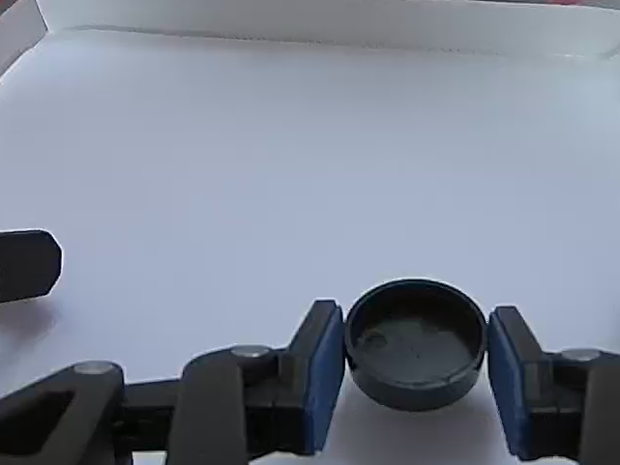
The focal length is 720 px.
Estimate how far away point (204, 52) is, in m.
0.309
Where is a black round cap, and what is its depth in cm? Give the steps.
Position in the image: (414, 335)
Edge pixels: (415, 279), (415, 411)
Apparent span = 411 - 279 = 132 px
True span ≈ 3.0 cm
Depth = focal length × true span / apparent span = 720 × 3.0 / 132 = 16.4 cm
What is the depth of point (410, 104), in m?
0.273
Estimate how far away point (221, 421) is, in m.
0.076
